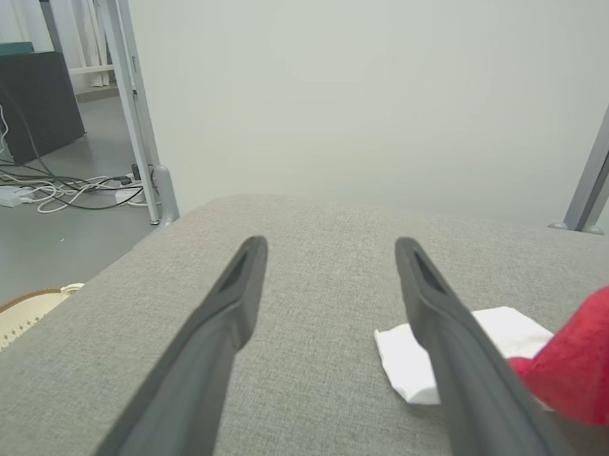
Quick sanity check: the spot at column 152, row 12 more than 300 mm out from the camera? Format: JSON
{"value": true}

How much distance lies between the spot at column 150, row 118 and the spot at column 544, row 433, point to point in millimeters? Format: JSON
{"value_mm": 969}

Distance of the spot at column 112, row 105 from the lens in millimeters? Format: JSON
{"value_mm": 2795}

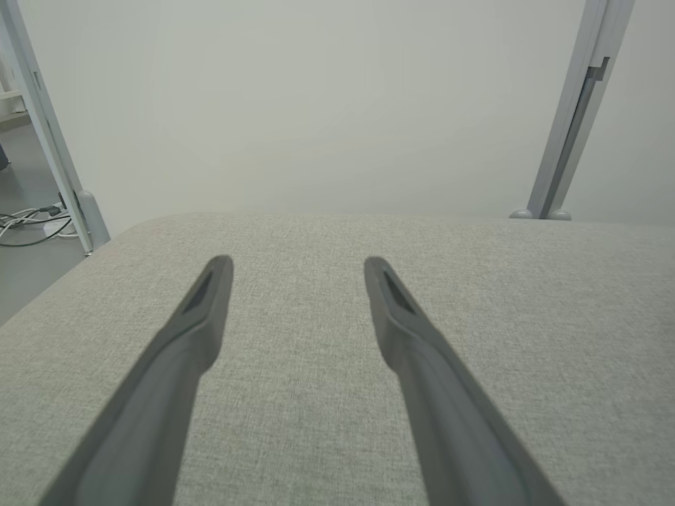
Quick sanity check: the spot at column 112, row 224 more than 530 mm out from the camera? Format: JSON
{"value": true}

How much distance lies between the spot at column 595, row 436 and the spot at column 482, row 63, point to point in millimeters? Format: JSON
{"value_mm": 542}

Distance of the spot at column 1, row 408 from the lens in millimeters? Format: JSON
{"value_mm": 186}

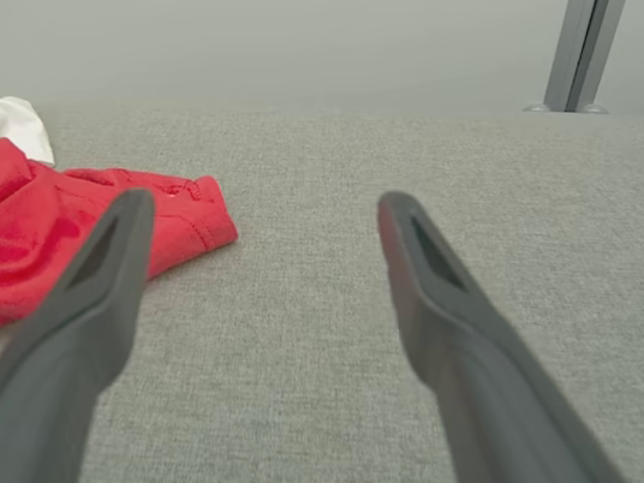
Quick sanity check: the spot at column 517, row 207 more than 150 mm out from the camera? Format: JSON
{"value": true}

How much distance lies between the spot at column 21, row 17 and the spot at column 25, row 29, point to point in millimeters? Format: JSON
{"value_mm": 16}

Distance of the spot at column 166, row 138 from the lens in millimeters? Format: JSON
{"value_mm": 386}

